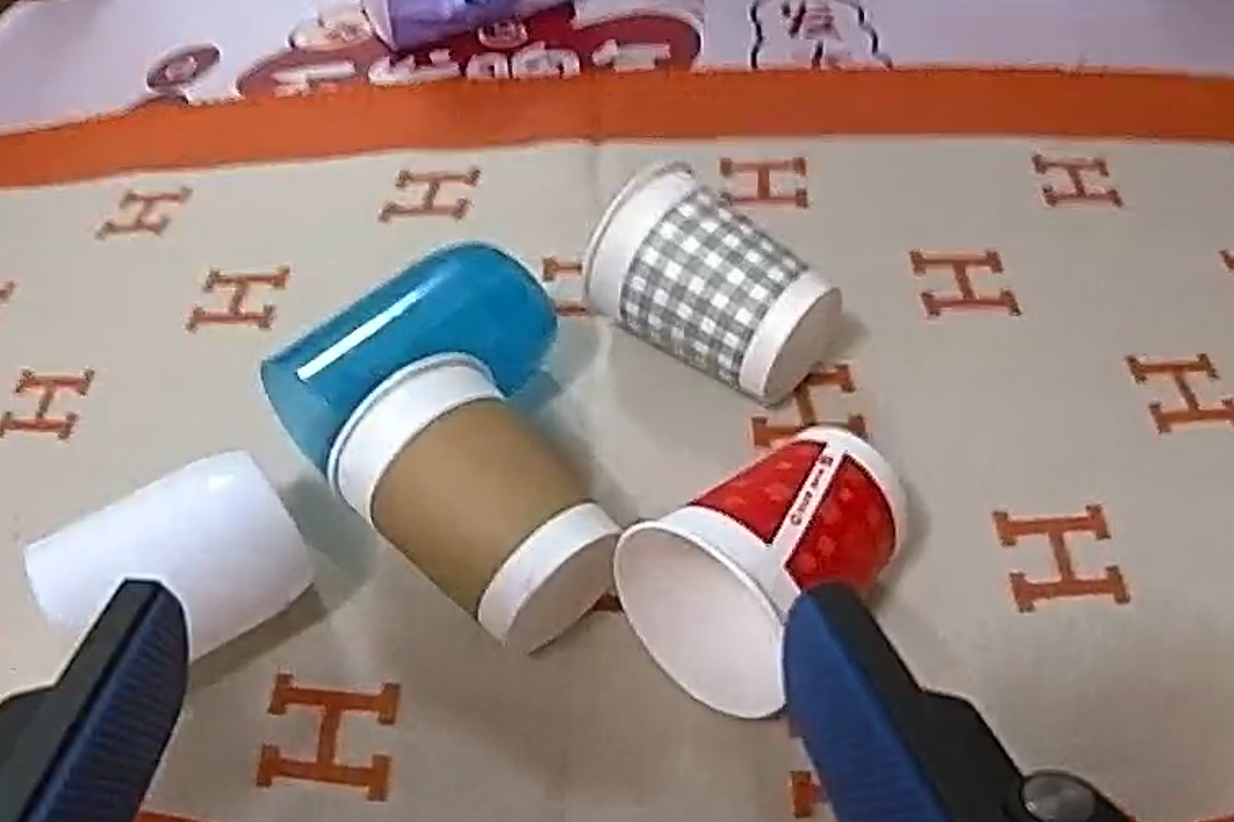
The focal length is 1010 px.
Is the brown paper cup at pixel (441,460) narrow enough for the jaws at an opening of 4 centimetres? no
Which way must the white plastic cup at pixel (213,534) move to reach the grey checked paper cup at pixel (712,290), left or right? right
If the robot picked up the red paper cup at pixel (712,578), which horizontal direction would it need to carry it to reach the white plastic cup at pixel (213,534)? left
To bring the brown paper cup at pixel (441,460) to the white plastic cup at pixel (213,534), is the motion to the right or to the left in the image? left
